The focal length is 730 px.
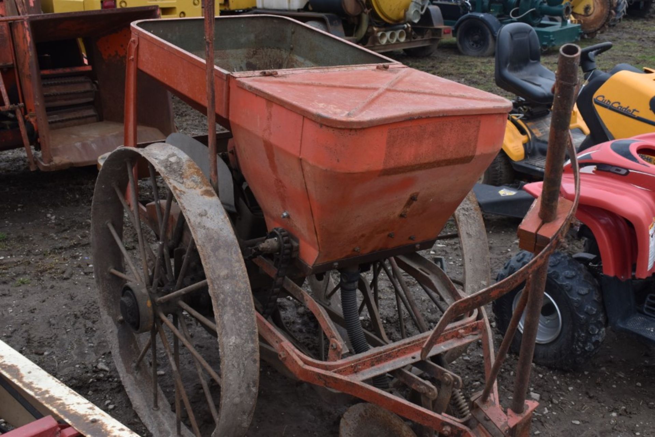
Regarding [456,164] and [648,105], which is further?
[648,105]

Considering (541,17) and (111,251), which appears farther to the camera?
(541,17)

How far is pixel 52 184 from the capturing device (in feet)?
18.2

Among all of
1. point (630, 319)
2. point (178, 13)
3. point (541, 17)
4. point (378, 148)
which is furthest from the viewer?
point (541, 17)

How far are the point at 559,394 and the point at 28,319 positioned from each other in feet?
8.61

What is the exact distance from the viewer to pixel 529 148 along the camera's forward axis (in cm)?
515

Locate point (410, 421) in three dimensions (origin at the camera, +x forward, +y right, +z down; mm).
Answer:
(2938, 334, 812)

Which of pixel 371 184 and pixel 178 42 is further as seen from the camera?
pixel 178 42

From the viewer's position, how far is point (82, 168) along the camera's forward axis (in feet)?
19.3

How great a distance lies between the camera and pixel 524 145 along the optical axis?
5145 mm

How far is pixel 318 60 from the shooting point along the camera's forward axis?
353cm

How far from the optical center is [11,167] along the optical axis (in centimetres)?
591

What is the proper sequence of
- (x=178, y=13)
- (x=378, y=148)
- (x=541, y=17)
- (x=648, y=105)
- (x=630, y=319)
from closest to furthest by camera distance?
(x=378, y=148) < (x=630, y=319) < (x=648, y=105) < (x=178, y=13) < (x=541, y=17)

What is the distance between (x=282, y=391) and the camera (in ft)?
10.7

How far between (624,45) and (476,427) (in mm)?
11587

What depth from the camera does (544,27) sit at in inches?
448

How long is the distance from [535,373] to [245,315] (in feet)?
5.49

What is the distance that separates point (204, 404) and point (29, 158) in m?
2.37

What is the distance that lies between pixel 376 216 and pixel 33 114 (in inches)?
122

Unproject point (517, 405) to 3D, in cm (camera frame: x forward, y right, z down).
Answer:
(212, 55, 54)

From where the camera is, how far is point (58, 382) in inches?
77.0

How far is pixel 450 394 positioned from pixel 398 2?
8004 mm

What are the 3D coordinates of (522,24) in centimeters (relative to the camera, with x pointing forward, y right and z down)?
(548, 145, -145)
